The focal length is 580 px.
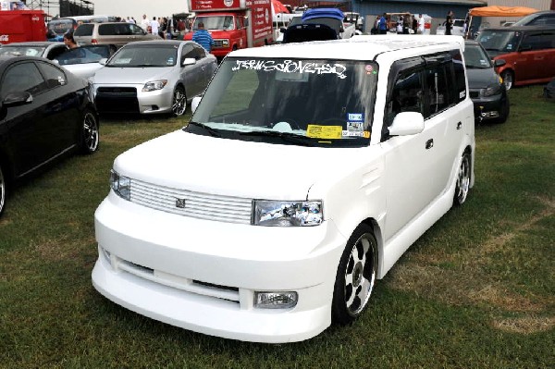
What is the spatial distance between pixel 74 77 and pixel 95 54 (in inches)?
245

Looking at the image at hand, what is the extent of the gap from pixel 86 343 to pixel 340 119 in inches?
85.5

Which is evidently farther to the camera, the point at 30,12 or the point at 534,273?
the point at 30,12

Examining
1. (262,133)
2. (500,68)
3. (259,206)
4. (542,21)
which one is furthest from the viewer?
(542,21)

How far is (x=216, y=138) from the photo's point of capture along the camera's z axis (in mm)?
4199

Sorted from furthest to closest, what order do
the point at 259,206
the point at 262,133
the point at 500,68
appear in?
the point at 500,68 → the point at 262,133 → the point at 259,206

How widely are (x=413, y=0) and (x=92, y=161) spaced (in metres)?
48.5

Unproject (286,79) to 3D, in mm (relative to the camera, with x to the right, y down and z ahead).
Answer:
(65, -775, 4297)

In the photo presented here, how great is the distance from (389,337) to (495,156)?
222 inches

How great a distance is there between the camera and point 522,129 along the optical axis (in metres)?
10.7

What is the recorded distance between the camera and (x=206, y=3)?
23594 millimetres

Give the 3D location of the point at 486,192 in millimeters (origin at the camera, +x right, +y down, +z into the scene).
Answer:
(2401, 96, 6730)

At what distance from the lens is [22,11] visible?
22062 mm

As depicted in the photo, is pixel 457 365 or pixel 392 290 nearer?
pixel 457 365

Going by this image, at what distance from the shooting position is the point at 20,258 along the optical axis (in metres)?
4.84

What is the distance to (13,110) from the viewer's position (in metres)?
6.22

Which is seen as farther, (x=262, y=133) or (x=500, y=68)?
(x=500, y=68)

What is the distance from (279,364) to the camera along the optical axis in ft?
10.8

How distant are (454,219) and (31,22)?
21.1 m

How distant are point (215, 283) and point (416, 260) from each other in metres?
2.25

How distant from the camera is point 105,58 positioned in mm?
13703

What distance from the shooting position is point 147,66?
1191 centimetres

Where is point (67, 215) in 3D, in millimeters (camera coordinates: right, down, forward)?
(-2113, 317, 5895)
